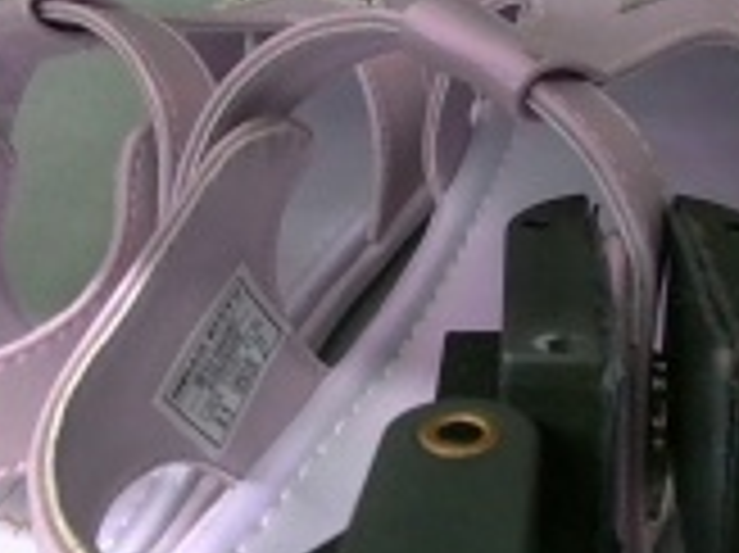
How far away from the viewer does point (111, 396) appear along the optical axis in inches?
4.19

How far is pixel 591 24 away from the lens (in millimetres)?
121

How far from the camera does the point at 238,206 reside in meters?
0.11

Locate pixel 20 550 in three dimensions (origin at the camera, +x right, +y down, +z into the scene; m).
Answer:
(-0.051, 0.040, 0.160)

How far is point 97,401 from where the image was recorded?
0.10m

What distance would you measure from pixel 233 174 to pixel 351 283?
0.220 ft

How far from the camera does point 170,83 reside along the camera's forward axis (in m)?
0.13

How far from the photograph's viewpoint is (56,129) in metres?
0.30

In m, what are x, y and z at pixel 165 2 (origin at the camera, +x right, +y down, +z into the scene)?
(-0.064, -0.089, 0.326)

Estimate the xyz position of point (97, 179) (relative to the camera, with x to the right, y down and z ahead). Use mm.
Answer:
(-69, -26, 270)

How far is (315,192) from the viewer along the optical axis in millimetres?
201

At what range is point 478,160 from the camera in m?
0.15

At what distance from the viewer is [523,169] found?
0.15 m
